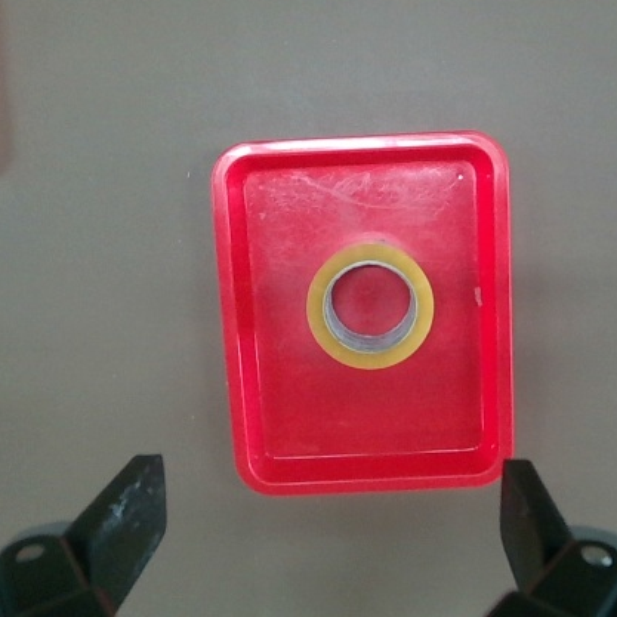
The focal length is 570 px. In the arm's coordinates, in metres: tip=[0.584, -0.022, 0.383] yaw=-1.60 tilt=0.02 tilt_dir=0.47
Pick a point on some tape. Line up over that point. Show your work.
Tape: at (370, 307)
Where the gripper would land: (366, 288)
Error right in the image ≈ 0.005 m
Error up in the image ≈ -0.019 m
Image right, in the arm's axes = (cos(yaw), sin(yaw)) = (cos(-1.60), sin(-1.60)) = (-0.029, -1.000)
Image up, in the arm's axes = (-sin(yaw), cos(yaw)) = (1.000, -0.029)
Move = error right * image right + error up * image up = 0.005 * (-0.029, -1.000) + (-0.019) * (1.000, -0.029) = (-0.019, -0.004) m
Goal = tip + move = (0.584, -0.022) + (-0.019, -0.004) = (0.565, -0.026) m
Length of the move = sqrt((-0.019)^2 + (-0.004)^2) = 0.019 m
Already lined up (within 0.02 m)? 0.019 < 0.02, so yes
